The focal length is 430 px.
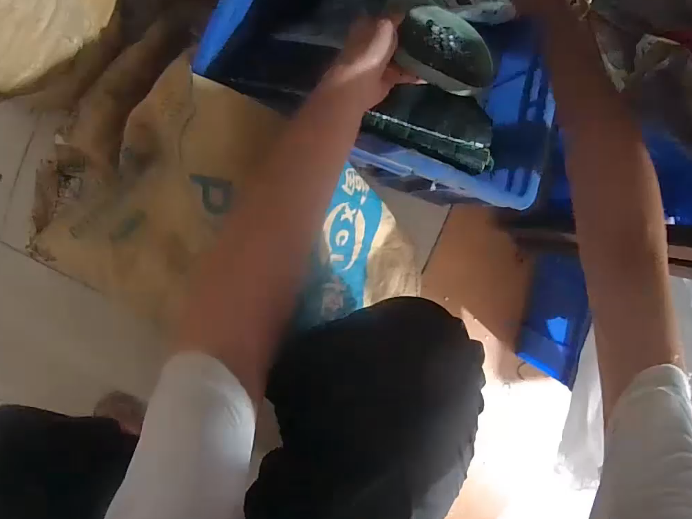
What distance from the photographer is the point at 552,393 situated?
3.718 feet

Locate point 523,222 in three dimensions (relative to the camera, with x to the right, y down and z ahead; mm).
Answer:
(318, -68, 716)

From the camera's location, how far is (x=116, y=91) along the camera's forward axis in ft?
1.590

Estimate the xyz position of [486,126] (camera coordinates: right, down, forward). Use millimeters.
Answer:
(168, -159, 471)

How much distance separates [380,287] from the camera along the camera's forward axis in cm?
55.8

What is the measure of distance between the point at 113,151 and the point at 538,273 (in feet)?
2.408

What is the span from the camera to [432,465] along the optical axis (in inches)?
12.31

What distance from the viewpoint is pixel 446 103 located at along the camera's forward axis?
1.524 ft

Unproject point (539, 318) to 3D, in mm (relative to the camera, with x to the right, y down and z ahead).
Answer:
(374, 110, 755)

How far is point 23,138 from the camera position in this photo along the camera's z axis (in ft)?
1.772

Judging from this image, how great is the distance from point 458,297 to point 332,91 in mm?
470

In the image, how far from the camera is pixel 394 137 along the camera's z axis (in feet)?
1.538

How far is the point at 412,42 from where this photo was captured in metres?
0.461

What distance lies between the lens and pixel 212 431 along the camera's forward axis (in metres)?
0.238

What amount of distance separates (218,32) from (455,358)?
0.394 m

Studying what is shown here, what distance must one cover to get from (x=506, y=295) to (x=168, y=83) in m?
0.640
